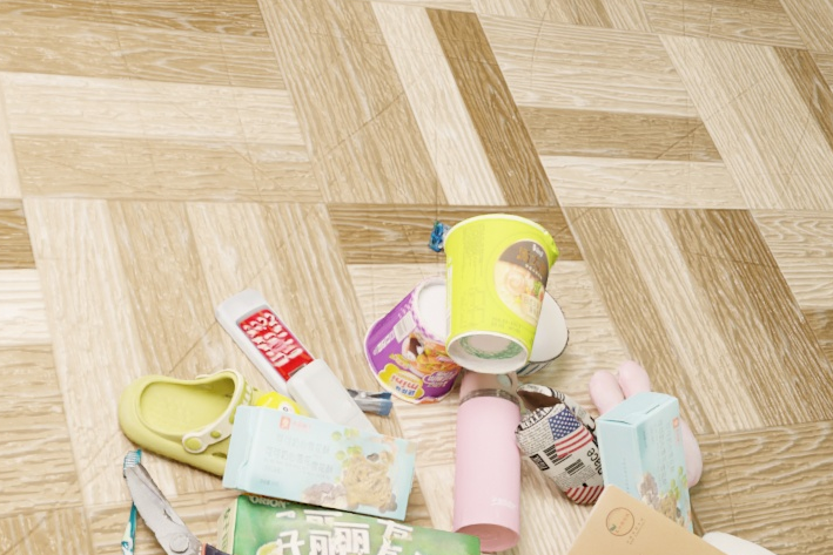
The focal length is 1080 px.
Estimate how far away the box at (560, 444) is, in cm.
110.0
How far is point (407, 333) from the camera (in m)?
1.06
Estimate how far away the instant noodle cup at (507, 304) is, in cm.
103.2
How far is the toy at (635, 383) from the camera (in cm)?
119.2
